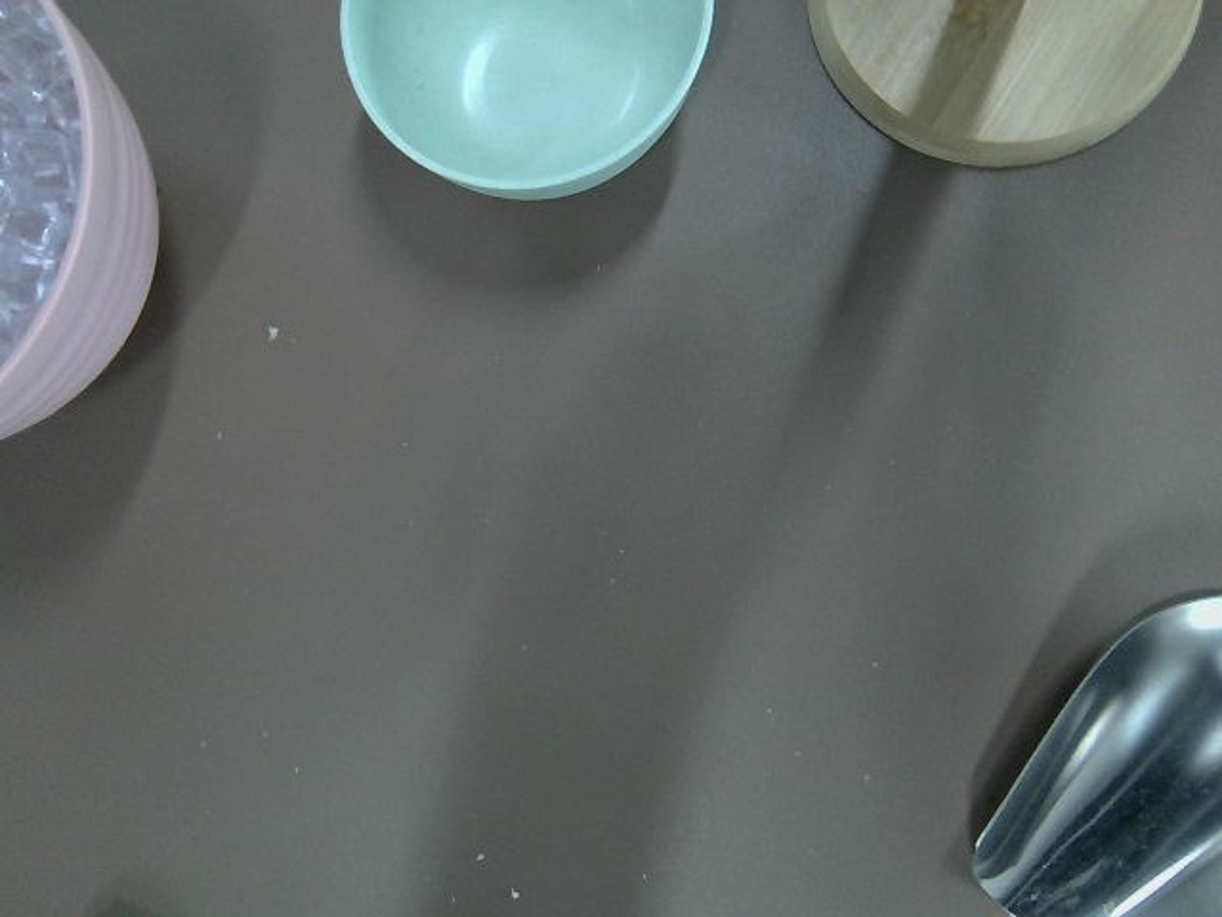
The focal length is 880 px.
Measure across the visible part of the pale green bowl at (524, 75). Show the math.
Physical size ~ 11.6 cm
Edge pixels: (359, 100), (684, 100)
Size in pixels = 684 - 359 = 325 px
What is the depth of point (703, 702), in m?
0.344
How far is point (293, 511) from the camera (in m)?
0.368
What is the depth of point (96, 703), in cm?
37.0
